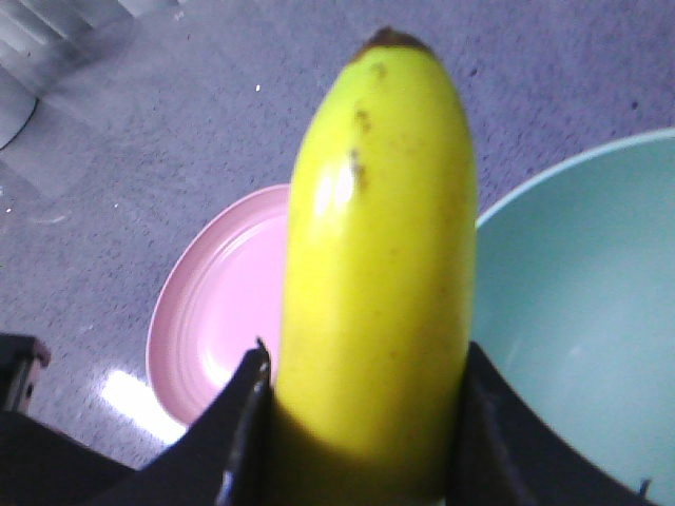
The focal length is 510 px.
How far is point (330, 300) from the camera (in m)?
0.08
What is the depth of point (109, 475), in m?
0.14
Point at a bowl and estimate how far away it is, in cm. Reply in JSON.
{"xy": [591, 306], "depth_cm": 24.9}
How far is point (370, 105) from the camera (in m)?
0.09
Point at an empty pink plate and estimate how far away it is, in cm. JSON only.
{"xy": [211, 316], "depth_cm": 44.0}
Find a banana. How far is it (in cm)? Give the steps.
Pixel: (380, 264)
Endpoints: (287, 263), (473, 279)
Apparent span = sqrt((473 - 287)^2 + (279 - 263)^2) = 187 px
Physical span: about 3.2 cm
Distance from the camera = focal length * physical span / apparent span = 510 * 3.2 / 187 = 8.7 cm
